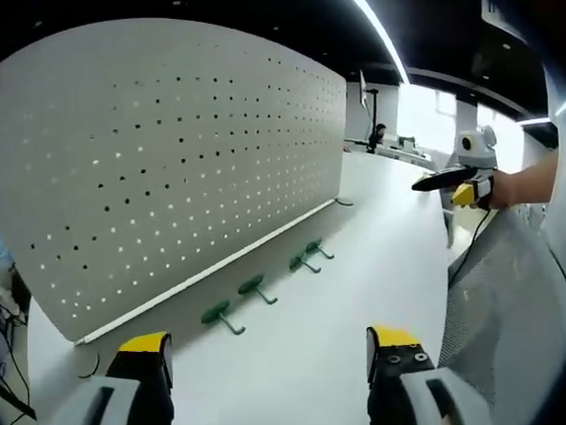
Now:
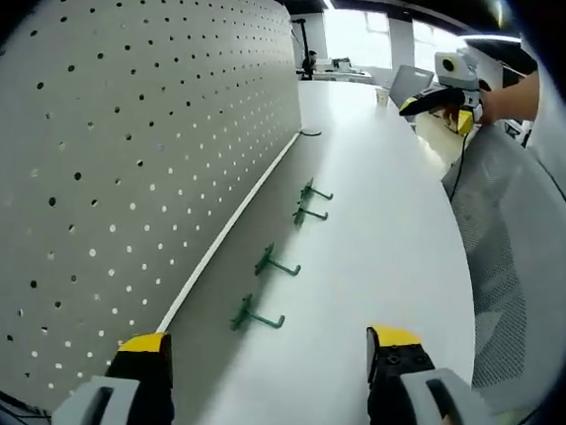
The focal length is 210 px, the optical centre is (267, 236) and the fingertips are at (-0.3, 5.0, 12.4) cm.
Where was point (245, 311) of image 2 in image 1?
[218, 313]
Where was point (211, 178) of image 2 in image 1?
[222, 217]
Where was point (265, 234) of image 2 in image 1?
[261, 269]
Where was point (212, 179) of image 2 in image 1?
[223, 218]
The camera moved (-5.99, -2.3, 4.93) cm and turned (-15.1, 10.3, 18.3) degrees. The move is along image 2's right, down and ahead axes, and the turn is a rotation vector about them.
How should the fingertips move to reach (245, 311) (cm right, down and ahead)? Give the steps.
In image 1: (218, 313)
Lens distortion: small
Corrected for the turn = (218, 313) rotated by (15.1, -10.3, -18.3) degrees = (200, 274)
Parallax in x = 200 - 245 = -45 px
Pixels from centre = 200 - 267 = -67 px
Depth = (focal length * move right - pixels from centre * move ahead) / parallax = (210 * (-5.99) - (-67) * 4.93) / (-45) = (-1257.9 - (-330.31)) / (-45) = -927.59 / (-45) = 20.6 cm
Right of the camera ~ -2.3 cm
Down from the camera ~ 7.8 cm
Offset = (right, down, depth) - fingertips = (-2.3, 7.8, 20.6) - (-0.3, 5.0, 12.4) = (-2.0, 2.8, 8.2) cm
Between the fingers? no
